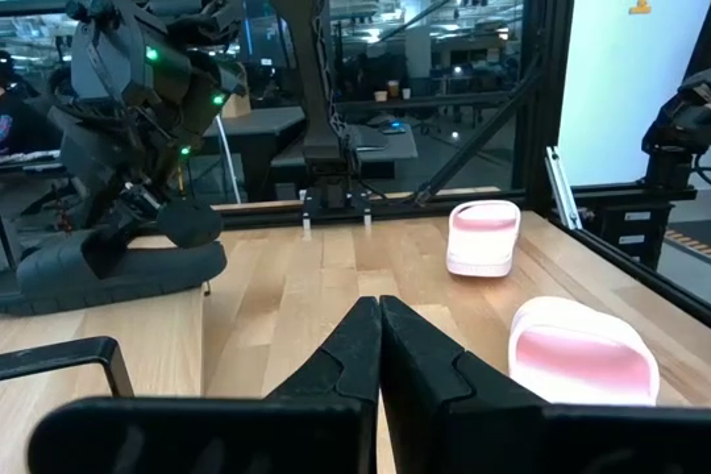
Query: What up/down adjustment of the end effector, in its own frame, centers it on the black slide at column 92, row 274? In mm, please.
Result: down by 110 millimeters
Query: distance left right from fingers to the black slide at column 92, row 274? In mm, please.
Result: left by 244 millimeters
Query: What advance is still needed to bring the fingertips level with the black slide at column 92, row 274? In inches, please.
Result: ~10.6 inches
